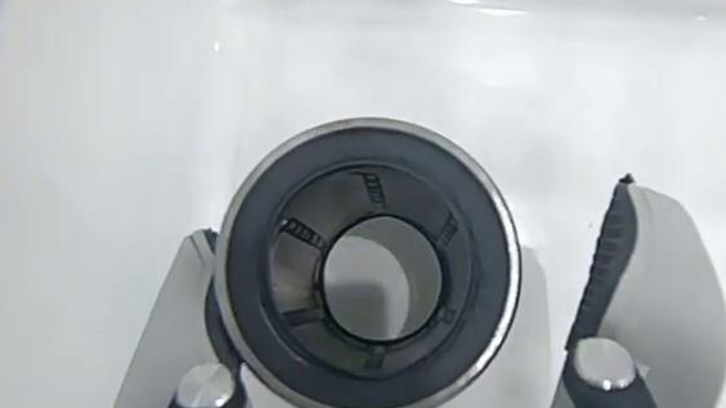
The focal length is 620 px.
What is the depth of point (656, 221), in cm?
10.5
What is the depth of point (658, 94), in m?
0.177
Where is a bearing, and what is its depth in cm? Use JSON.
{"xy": [260, 276], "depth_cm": 10.0}
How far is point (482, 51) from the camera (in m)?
0.177
